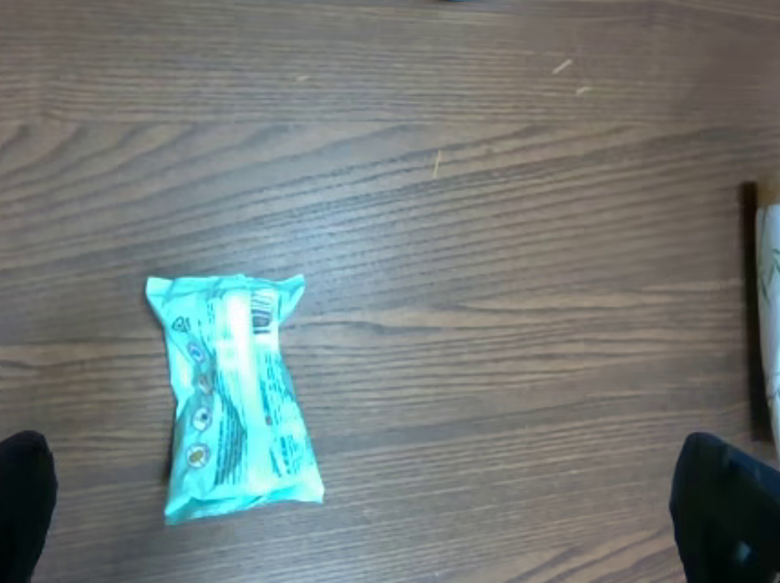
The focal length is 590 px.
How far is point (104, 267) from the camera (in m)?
0.33
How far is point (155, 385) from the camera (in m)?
0.33
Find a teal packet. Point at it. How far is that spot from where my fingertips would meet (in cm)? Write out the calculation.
Where the fingertips would meet: at (347, 467), depth ~ 9.5 cm
Teal packet: at (244, 467), depth ~ 30.5 cm
Forward = object depth - fingertip depth = 30.5 - 9.5 = 21.0 cm
Right of the fingertips ~ -5.5 cm
Down from the fingertips ~ 7.5 cm
Total distance = sqrt(forward**2 + right**2 + down**2) = sqrt(21.0**2 + (-5.5)**2 + 7.5**2) = 23.0 cm
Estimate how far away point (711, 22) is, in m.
0.47
